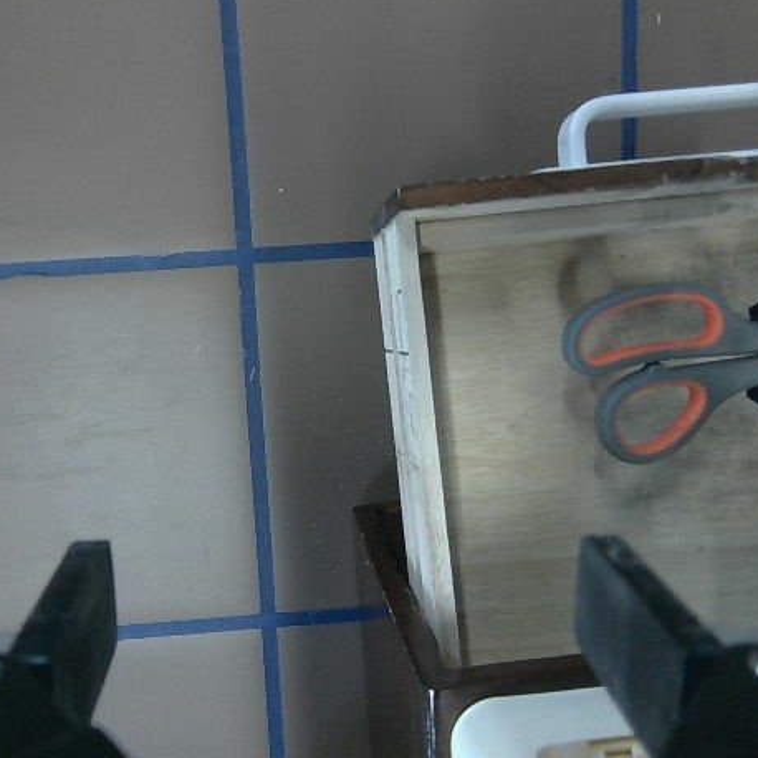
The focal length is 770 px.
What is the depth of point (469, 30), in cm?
46.0
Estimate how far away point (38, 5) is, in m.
0.448
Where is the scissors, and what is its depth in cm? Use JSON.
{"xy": [757, 351], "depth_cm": 35.3}
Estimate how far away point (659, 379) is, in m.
0.358
